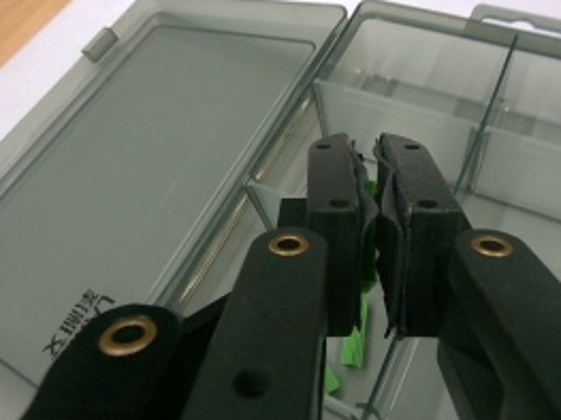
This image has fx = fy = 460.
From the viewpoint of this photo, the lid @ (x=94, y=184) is 0.221m away.
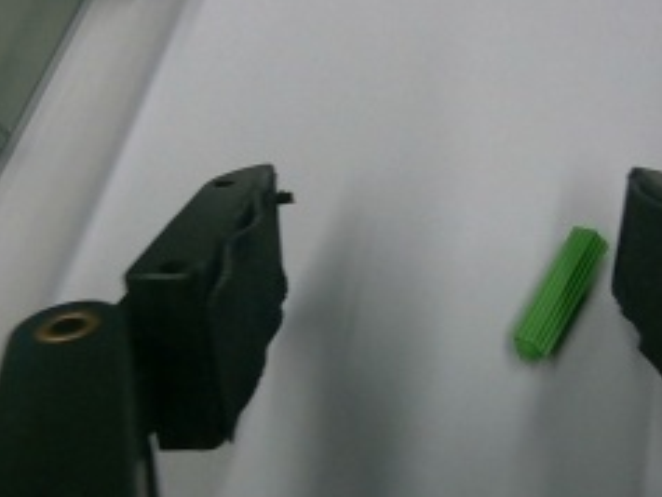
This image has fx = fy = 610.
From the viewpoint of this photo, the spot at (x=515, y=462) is 0.096m away.
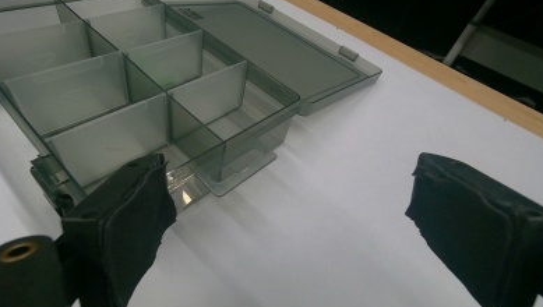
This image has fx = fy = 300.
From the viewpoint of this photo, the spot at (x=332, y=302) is 0.154m away.
